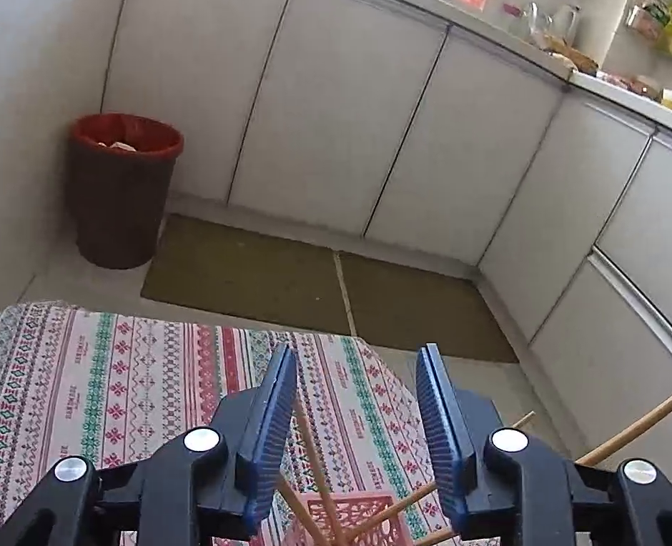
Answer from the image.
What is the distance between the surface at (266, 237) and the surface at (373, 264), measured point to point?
From the surface at (266, 237) to the surface at (373, 264) it is 33cm.
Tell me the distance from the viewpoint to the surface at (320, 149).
From the look of it, the surface at (320, 149) is 111cm from the camera.
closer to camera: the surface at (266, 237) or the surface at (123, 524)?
Between the surface at (266, 237) and the surface at (123, 524), the lens is nearest to the surface at (123, 524).
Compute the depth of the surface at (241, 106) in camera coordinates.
The distance from the camera to the surface at (241, 106) comes out to 101cm.
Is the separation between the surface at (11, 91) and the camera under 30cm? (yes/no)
no
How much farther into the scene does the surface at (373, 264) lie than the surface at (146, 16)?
Taking the surface at (146, 16) as the reference, the surface at (373, 264) is farther away by 48cm.
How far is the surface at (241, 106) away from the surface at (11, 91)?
A string stretched from the surface at (241, 106) to the surface at (11, 91) would measure 60cm.
